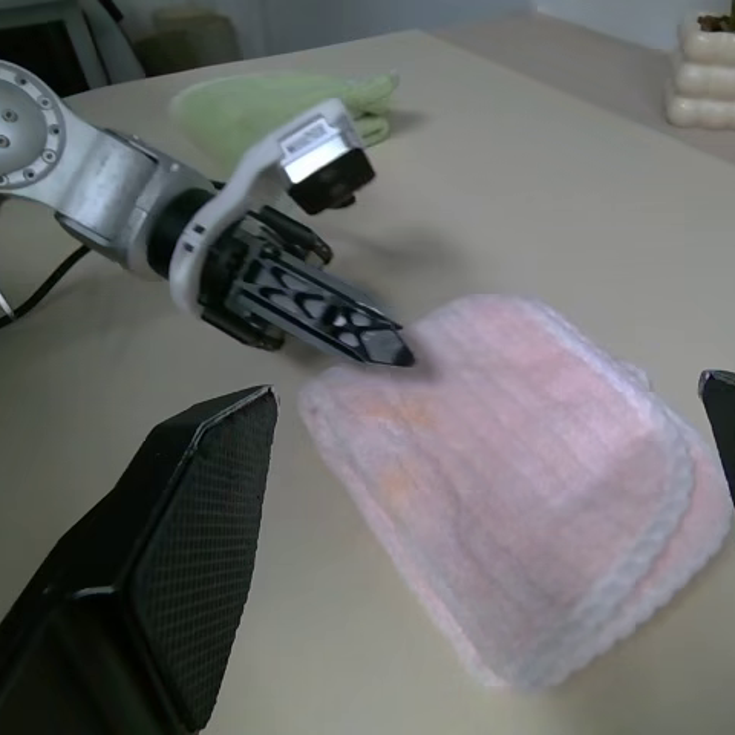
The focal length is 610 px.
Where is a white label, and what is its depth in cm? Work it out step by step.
Location: (319, 129)
Opposite edges: (283, 149), (328, 126)
Size in pixels = sqrt((328 - 283)^2 + (149 - 126)^2) = 51 px
Physical size ≈ 2.2 cm
Distance = focal length * physical size / size in pixels = 610 * 2.2 / 51 = 26.3 cm
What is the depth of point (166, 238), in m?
0.276
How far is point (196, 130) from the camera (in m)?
0.485
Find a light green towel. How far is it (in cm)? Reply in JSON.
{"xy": [222, 114], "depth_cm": 46.8}
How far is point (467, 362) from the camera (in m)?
0.313
